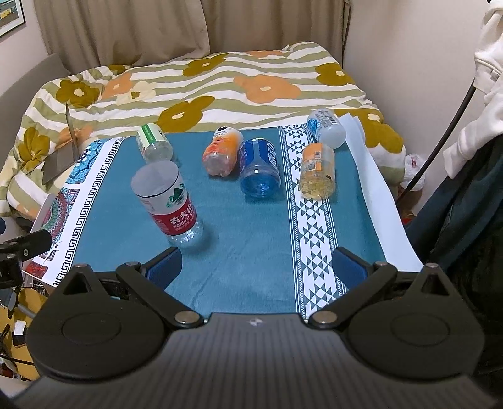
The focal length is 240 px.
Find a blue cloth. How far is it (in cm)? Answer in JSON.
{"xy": [240, 270], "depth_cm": 32.0}
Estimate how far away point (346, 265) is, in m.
0.112
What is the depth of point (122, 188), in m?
0.427
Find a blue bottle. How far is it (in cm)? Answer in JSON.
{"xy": [259, 173], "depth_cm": 35.5}
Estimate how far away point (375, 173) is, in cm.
34.7
